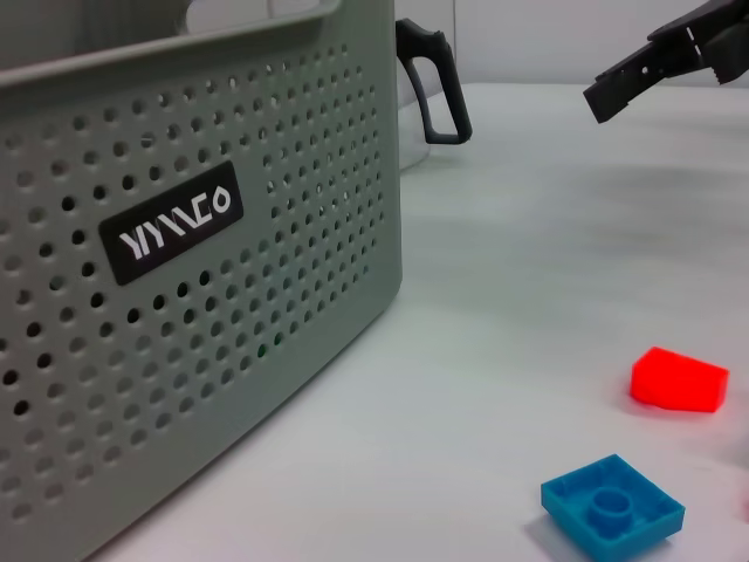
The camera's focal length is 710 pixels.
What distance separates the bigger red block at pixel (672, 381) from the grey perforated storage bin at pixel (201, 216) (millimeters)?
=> I get 196 mm.
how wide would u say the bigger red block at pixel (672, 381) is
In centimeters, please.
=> 2 cm wide.
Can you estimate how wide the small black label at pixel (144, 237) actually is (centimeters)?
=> Approximately 2 cm.
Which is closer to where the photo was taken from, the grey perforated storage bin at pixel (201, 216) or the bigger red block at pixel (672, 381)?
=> The grey perforated storage bin, it seems.
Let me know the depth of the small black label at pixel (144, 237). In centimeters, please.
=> About 23 cm from the camera.
